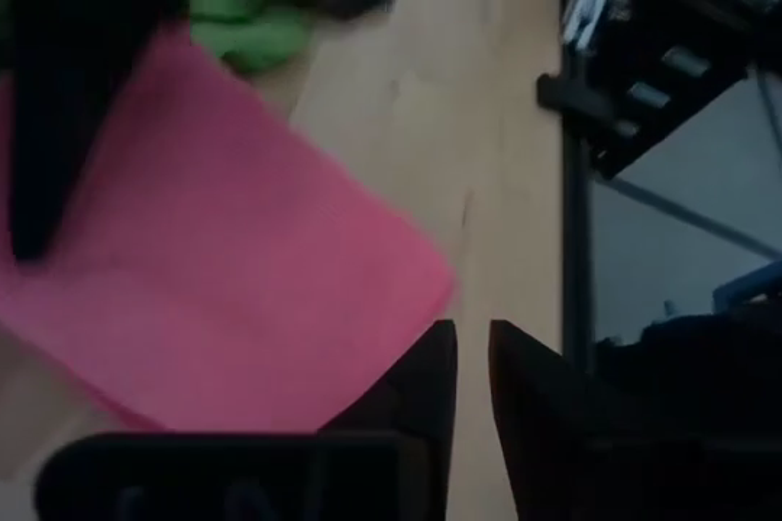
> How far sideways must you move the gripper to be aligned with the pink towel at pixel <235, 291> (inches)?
left: 2.8 in
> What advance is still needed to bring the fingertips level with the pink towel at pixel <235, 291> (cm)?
3.3 cm
